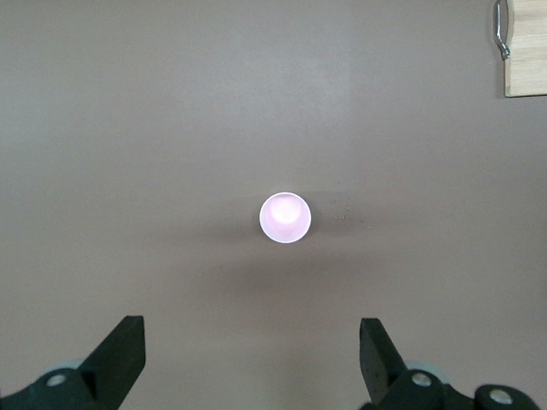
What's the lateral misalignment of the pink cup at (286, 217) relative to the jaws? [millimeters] Right 24 mm
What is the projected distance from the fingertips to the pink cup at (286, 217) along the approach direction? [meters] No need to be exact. Approximately 0.43 m
